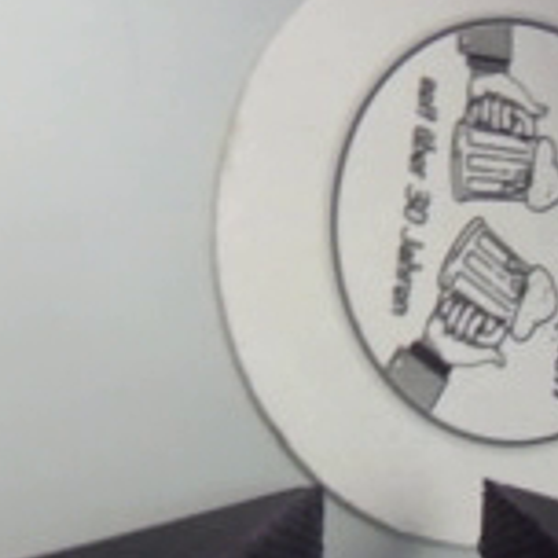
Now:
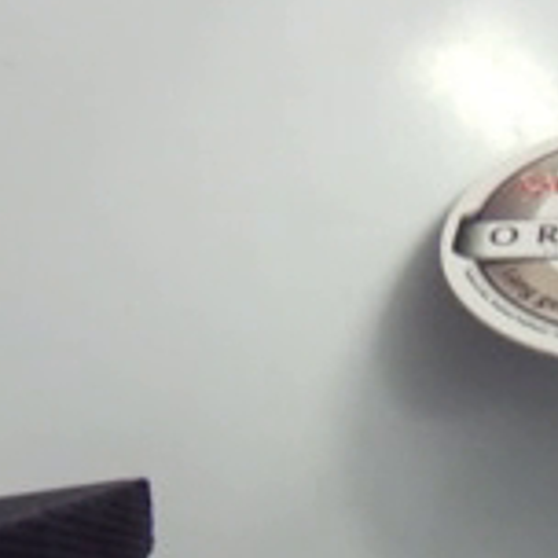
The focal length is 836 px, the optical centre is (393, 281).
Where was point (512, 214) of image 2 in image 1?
moved
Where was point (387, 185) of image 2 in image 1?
out of view
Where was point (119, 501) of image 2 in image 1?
on the gripper
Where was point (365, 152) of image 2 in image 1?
out of view
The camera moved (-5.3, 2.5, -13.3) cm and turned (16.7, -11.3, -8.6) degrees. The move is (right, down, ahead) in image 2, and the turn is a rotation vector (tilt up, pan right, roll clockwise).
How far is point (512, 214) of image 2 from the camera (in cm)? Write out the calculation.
Same point in image 1: it moved, so can't triangulate
Estimated depth ≈ 20.6 cm
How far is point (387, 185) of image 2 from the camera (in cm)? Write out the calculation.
Same point in image 1: out of view, so can't triangulate
Estimated depth ≈ 23.9 cm
